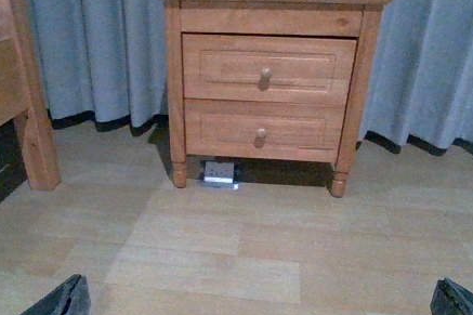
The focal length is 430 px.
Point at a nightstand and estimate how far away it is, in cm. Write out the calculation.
Location: (270, 55)
Edges: (168, 75), (366, 87)
Size in pixels = √((366 - 168)² + (87 - 75)²) = 198 px
Physical size ≈ 42.8 cm
Depth = focal length × physical size / size in pixels = 430 × 42.8 / 198 = 92.9 cm
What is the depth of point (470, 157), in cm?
129.8
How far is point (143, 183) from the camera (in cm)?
117.4
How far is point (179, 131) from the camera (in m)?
1.02
